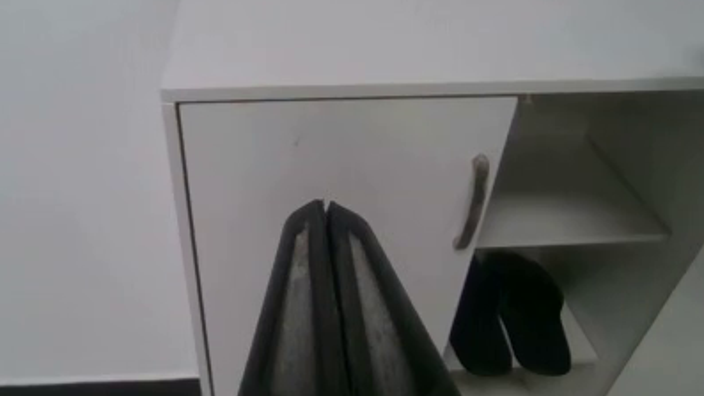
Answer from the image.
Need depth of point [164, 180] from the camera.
27.6 in
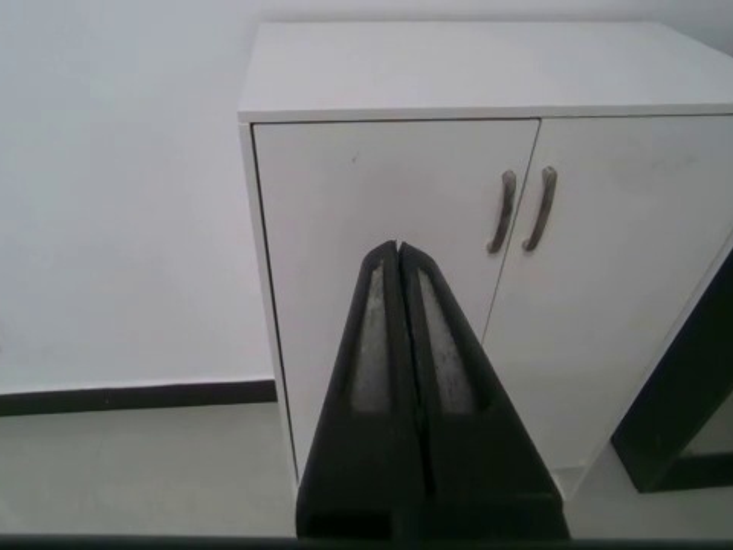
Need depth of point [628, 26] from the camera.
23.7 in
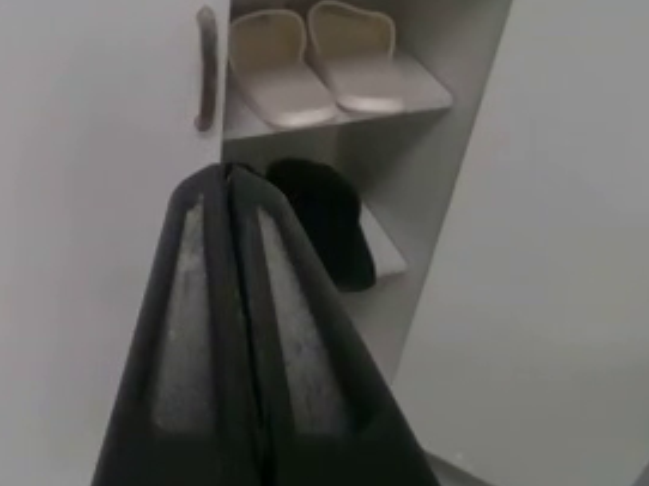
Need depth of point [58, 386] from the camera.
25.1 in
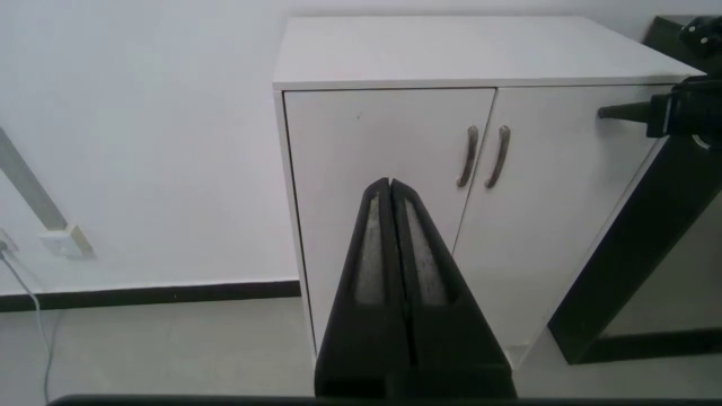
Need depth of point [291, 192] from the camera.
17.9 in
